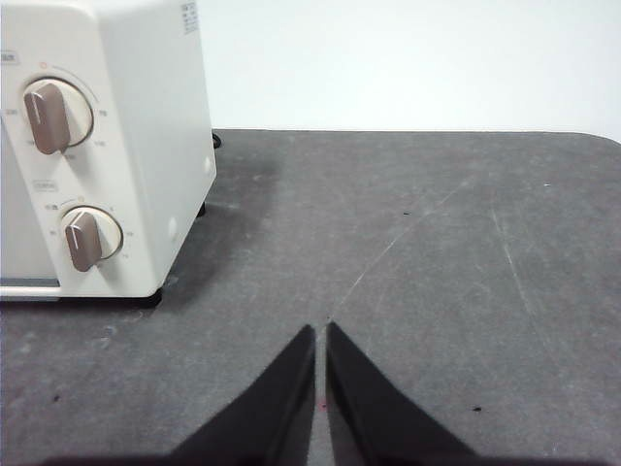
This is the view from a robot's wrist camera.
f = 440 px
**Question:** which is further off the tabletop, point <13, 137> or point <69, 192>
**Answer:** point <13, 137>

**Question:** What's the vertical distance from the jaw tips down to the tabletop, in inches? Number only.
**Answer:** 5.2

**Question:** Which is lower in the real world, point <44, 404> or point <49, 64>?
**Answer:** point <44, 404>

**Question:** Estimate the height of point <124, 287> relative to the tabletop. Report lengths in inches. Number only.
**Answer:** 1.4

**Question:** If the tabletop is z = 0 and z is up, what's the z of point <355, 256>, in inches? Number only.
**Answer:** 0.0

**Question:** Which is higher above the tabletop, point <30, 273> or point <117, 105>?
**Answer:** point <117, 105>

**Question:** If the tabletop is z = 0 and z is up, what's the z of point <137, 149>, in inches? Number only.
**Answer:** 5.1

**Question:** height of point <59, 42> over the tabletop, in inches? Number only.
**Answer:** 7.4

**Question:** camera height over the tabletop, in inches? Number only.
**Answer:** 8.7

